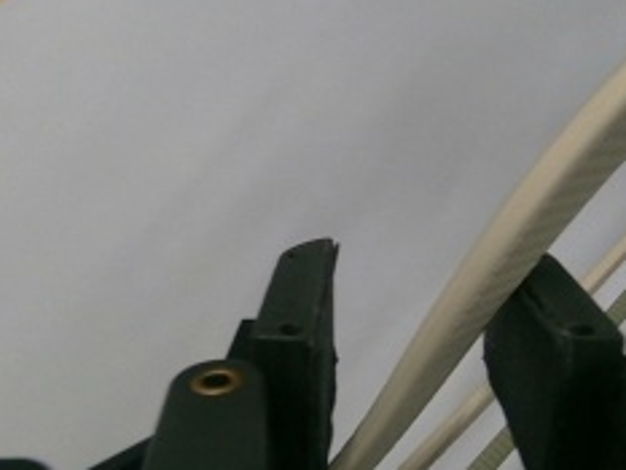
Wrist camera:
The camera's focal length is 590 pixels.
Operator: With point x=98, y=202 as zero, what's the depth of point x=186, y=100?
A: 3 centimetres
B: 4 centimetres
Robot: B
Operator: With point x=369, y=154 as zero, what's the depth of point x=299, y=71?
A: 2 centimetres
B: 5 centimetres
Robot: B
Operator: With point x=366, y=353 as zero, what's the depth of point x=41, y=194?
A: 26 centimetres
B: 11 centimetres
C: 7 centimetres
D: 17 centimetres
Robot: C
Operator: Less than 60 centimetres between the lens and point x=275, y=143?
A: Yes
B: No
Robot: A
